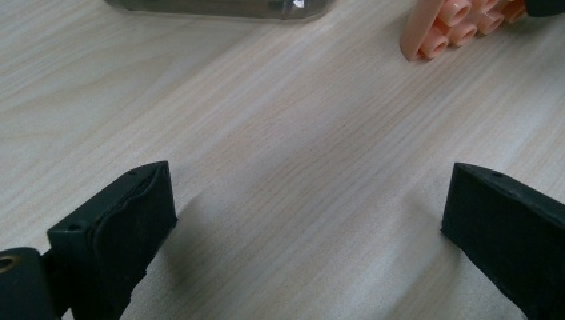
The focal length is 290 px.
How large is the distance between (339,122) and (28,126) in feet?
0.42

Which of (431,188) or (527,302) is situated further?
(431,188)

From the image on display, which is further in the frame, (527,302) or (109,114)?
(109,114)

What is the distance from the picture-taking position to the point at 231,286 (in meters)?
0.09

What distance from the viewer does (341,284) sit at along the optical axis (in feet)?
0.30

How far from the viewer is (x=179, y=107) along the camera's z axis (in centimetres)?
12.1

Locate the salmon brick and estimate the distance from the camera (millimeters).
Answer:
(452, 23), 120 millimeters

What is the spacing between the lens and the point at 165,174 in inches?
3.31

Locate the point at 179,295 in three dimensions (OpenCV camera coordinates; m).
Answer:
(-0.033, 0.042, 0.091)

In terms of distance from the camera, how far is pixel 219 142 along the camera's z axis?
0.373 ft

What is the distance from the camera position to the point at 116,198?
65 mm

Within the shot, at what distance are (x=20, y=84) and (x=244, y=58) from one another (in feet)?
0.33

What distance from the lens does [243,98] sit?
0.12 meters

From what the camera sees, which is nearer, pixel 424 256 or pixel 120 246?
pixel 120 246

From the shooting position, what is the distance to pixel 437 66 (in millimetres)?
131

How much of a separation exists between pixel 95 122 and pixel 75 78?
0.03 meters

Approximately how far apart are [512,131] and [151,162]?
0.472 feet

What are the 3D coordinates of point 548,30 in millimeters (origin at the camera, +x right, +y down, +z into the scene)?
(130, -64, 141)
